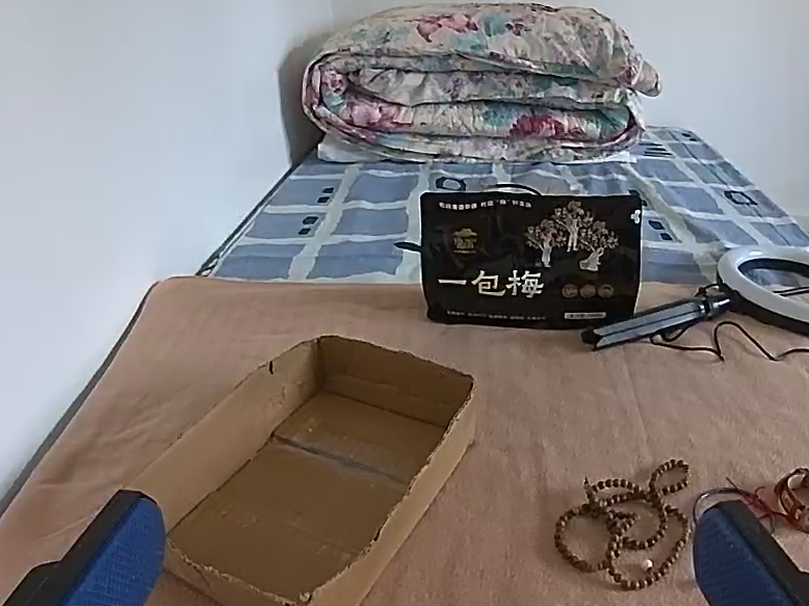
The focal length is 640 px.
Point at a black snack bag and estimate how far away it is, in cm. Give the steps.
Pixel: (526, 260)
Edges: (421, 257), (638, 261)
Apparent size = √((638 - 421)² + (261 - 257)²) = 217 px
Real size ≈ 23.6 cm
Distance from the camera = focal length × real size / apparent size = 640 × 23.6 / 217 = 69.6 cm
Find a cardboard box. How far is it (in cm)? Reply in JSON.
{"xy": [295, 490], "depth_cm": 49.0}
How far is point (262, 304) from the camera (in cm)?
76.0
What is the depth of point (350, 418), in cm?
56.9
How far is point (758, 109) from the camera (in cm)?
166.9
